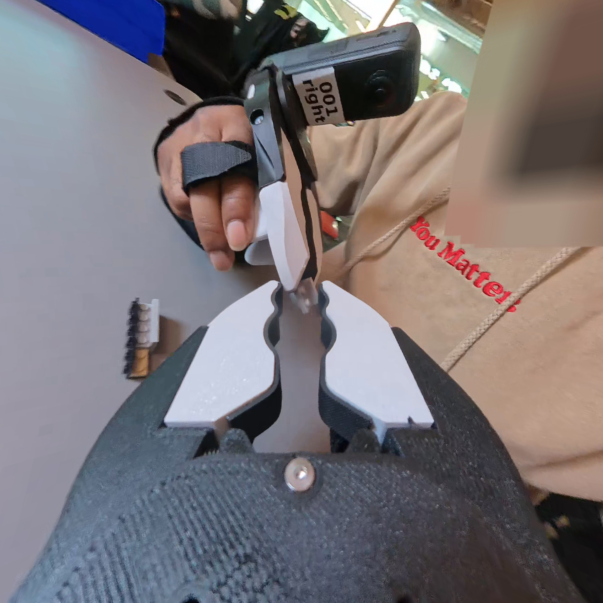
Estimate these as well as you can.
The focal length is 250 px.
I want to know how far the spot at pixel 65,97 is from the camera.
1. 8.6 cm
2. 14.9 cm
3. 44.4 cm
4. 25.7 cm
4.

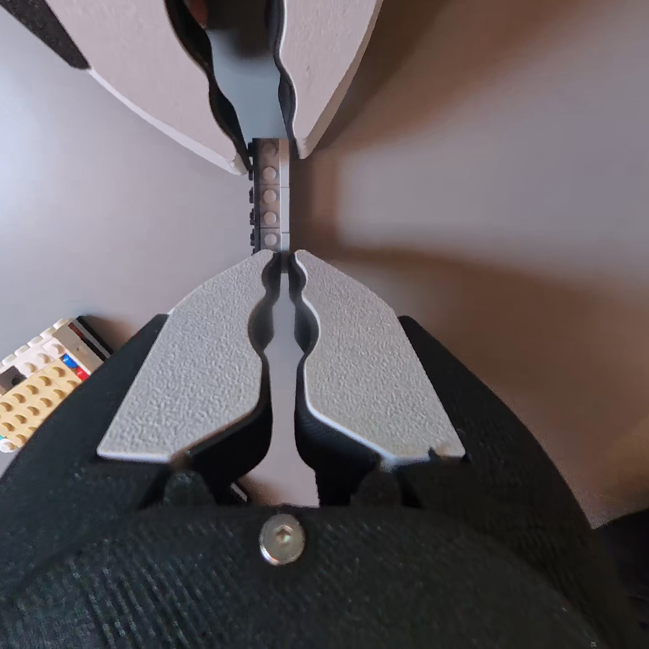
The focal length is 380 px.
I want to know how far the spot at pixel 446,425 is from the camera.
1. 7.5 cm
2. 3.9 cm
1.

